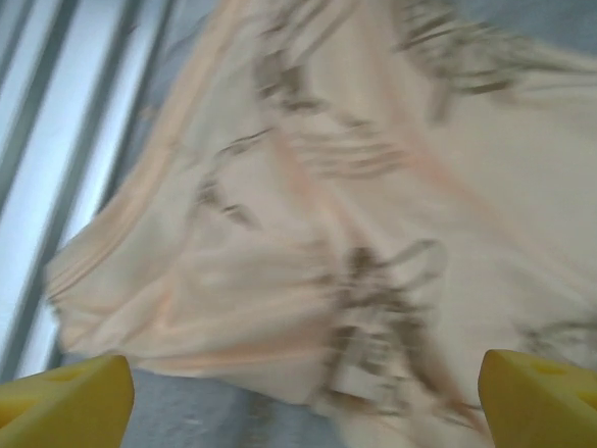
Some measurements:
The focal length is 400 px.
1. Estimate depth: the point at 142,354. In cm, please.
16.5 centimeters, roughly.
2. Checking: how far is the point at 237,95 from my camera right now (cm)?
I'd say 18.6 centimeters.
3. Estimate the camera's range to the point at 528,72. In cm, please.
The camera is 19.4 centimeters from the point at 528,72.
4. Estimate the distance between the camera and the point at 471,308. In cm, please.
Close to 17.7 centimeters.
5. From the camera, how far is the point at 9,32 (cm)?
18.4 centimeters.
6. Tell me the distance between the point at 528,72 and the point at 300,356. In cm, please.
Straight line: 17.5 centimeters.
7. what depth is the point at 574,298 at
In cm, please.
The point at 574,298 sits about 18.0 centimeters away.
8. How far is the point at 300,356 from where the picture was taken (cm)?
About 17.1 centimeters from the camera.
